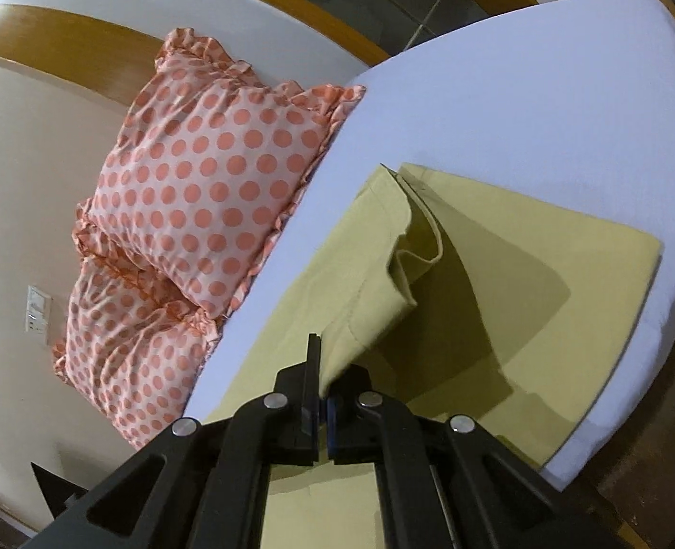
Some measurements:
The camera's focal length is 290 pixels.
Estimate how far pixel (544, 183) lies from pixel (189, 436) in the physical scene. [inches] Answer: 6.1
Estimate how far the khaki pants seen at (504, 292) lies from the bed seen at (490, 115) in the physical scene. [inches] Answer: 4.6
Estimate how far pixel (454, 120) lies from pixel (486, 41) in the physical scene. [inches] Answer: 4.3
